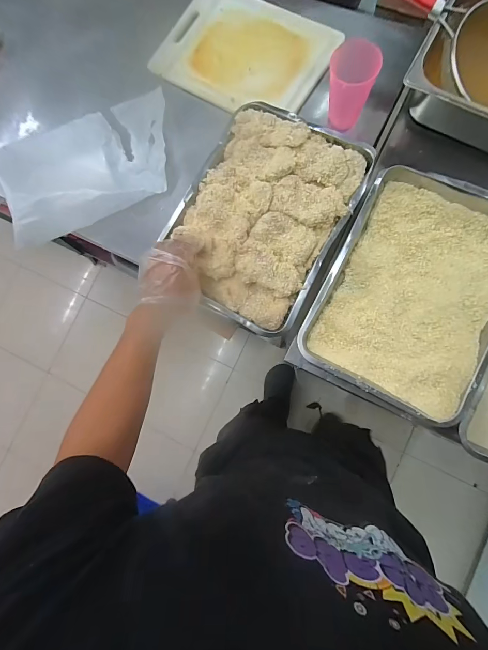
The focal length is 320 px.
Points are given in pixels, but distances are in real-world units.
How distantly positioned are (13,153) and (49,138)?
0.239ft

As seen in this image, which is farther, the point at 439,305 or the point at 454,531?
the point at 454,531

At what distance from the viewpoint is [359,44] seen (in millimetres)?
477

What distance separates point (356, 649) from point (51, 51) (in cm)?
121.0

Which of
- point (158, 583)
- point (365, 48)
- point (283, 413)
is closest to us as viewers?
point (158, 583)

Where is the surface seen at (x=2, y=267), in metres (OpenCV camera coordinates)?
(-1.205, -0.290, 1.607)

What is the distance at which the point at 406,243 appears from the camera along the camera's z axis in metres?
0.556

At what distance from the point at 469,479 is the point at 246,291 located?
4.545 feet

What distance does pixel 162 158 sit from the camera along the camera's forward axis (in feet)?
1.993

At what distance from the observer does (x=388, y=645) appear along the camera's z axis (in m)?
0.278

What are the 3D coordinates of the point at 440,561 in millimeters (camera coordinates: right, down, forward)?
(854, 1024, 1370)

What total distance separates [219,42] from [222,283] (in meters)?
0.524

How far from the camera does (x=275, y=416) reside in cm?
128.8

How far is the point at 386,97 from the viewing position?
60.3cm

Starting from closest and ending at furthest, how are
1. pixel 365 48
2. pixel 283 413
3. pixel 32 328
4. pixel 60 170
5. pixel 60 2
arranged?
pixel 365 48 → pixel 60 170 → pixel 60 2 → pixel 283 413 → pixel 32 328

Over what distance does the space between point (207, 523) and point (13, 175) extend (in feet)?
2.255

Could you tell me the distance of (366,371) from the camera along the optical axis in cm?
53.1

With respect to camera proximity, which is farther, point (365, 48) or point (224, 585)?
point (365, 48)

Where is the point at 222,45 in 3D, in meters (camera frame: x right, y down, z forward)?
(-0.043, -0.579, 0.648)

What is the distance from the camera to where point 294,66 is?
0.614 metres

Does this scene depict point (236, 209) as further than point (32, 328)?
No

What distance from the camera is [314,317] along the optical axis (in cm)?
55.4

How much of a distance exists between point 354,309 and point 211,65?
578mm
